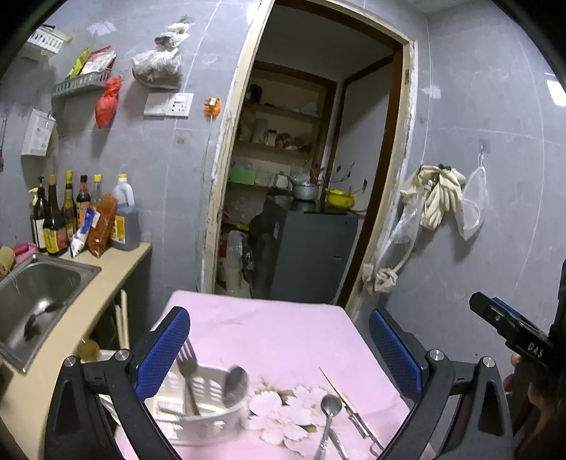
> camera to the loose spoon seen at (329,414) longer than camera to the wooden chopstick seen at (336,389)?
no
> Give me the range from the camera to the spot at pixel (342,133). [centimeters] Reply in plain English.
Along the camera's viewing axis, the spot at pixel (342,133) is 164.6cm out.
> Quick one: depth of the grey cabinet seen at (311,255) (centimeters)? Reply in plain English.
The grey cabinet seen at (311,255) sits 129.7cm from the camera.
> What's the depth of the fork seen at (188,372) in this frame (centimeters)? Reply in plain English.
The z-distance from the camera to the fork seen at (188,372) is 19.9cm.
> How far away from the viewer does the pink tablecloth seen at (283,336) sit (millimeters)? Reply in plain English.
The distance from the camera to the pink tablecloth seen at (283,336) is 446mm.
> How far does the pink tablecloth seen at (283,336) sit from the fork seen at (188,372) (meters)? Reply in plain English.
The fork seen at (188,372) and the pink tablecloth seen at (283,336) are 0.276m apart.
